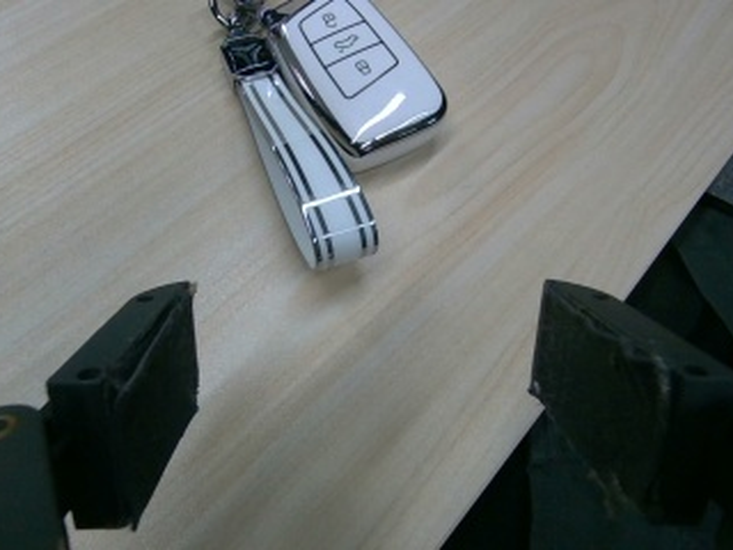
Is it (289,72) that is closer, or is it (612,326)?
(612,326)

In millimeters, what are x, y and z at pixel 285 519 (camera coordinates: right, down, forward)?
(-19, 56, 112)

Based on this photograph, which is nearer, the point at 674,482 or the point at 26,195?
the point at 674,482

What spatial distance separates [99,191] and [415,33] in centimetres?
12.5

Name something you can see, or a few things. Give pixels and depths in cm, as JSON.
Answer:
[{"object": "striped white strap", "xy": [310, 170], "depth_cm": 12.8}]

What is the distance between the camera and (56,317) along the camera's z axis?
0.395 feet

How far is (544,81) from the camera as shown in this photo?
0.186 meters

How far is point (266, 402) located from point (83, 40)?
0.135 m

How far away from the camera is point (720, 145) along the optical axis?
0.188 m

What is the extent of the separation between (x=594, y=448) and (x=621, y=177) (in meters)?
0.121

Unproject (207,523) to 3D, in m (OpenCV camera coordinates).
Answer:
(-0.036, 0.056, 0.109)

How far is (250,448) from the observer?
0.117 meters

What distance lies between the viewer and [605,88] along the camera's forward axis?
7.50 inches

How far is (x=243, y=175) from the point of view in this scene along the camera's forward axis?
148 millimetres

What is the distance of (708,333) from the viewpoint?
0.264 m

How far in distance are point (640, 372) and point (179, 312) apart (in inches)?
2.77

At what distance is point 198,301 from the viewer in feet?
0.425

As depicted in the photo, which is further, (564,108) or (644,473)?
(564,108)
